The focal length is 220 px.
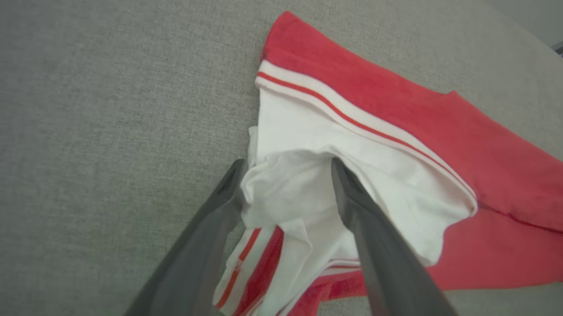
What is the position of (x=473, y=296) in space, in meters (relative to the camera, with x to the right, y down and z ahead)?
(0.155, 0.119, 0.162)

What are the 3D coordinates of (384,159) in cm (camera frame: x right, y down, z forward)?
(7.0, 0.6, 14.2)

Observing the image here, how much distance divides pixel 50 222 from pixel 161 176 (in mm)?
53

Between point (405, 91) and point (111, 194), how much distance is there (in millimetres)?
208

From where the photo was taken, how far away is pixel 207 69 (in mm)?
133

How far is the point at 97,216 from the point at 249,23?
0.487ft

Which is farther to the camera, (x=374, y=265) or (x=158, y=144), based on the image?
(x=158, y=144)

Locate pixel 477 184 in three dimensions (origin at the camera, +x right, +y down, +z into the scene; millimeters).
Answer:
(164, 29, 172)

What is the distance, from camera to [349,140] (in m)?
0.138

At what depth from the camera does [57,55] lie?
0.111 m

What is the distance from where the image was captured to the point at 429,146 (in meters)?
0.161

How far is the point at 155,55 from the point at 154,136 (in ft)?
0.166

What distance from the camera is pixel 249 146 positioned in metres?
0.125

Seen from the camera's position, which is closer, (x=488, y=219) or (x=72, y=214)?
(x=72, y=214)

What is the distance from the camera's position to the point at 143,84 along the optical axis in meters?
0.120

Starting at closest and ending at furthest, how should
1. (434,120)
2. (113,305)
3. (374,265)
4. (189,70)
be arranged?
(374,265) → (113,305) → (189,70) → (434,120)

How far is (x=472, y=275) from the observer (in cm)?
16.2

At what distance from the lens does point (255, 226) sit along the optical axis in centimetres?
11.7

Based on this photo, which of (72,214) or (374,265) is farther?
(72,214)

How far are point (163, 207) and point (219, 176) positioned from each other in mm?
32

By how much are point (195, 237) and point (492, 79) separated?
0.329 metres

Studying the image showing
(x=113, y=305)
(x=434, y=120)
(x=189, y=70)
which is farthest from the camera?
(x=434, y=120)

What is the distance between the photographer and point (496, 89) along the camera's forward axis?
226 millimetres
